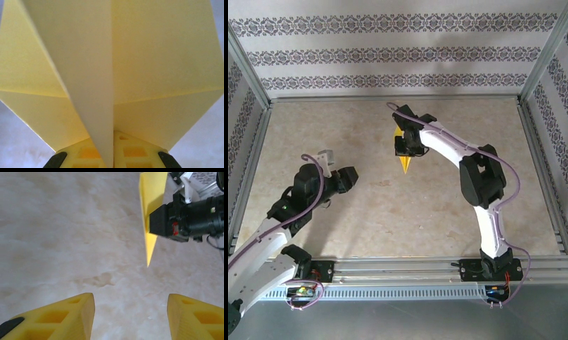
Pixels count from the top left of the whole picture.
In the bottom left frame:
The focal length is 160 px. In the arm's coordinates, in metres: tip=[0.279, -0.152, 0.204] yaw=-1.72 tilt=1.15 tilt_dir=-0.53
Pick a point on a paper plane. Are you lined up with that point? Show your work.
Paper plane: pixel (151, 190)
Where the gripper would land if lowered vertically: (42, 323)
Offset right in the image ≈ 0.103 m
Offset up in the image ≈ 0.226 m
Image right, in the arm's axes = (cos(yaw), sin(yaw)) = (cos(-1.72), sin(-1.72)) = (-0.149, -0.989)
Image up, in the arm's axes = (-sin(yaw), cos(yaw)) = (0.989, -0.149)
Move = offset right × image right + offset up × image up = 0.103 × (-0.149, -0.989) + 0.226 × (0.989, -0.149) = (0.208, -0.136) m
New position = tip + move = (0.279, -0.152) + (0.208, -0.136) = (0.487, -0.288) m
Distance to move = √(0.208² + (-0.136)²) = 0.249 m
Lined up (within 0.02 m)? 0.249 ≥ 0.02, so no
